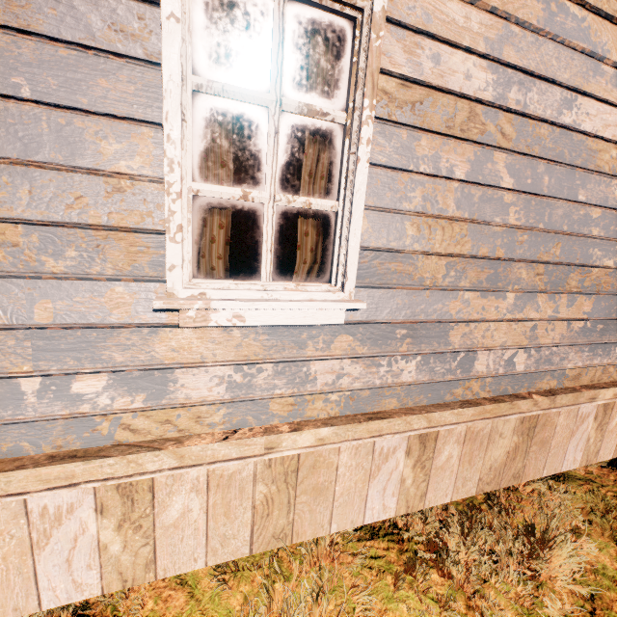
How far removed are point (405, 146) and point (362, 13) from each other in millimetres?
612

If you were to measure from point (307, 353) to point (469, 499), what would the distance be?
2539 millimetres

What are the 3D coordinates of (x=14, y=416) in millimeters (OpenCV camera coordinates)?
(-1268, 468, 1332)

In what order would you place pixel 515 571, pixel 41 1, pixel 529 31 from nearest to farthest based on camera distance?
pixel 41 1
pixel 529 31
pixel 515 571

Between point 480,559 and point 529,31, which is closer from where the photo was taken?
point 529,31

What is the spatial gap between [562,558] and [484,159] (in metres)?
2.94

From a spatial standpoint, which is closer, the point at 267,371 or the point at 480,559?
the point at 267,371

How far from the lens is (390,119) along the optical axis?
1.58 m

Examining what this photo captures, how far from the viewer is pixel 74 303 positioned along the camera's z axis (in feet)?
4.32

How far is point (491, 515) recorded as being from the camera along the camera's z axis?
273 cm

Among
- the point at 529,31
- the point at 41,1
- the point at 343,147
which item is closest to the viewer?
the point at 41,1

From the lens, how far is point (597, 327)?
8.52 ft

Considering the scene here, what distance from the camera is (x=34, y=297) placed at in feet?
4.15

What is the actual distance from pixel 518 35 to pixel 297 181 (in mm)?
8028

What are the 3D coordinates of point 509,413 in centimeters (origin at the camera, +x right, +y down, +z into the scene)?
(150, 78, 230)

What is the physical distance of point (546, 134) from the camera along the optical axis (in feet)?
6.40

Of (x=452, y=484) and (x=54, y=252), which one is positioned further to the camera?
(x=452, y=484)

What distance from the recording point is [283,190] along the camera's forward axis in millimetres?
9203

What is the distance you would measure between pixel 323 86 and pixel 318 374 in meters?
1.55

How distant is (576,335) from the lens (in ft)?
8.27

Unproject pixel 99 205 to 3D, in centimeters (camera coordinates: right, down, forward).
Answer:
(-86, -42, 126)

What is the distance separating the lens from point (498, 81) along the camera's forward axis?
5.74ft

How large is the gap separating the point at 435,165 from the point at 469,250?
22.7 inches
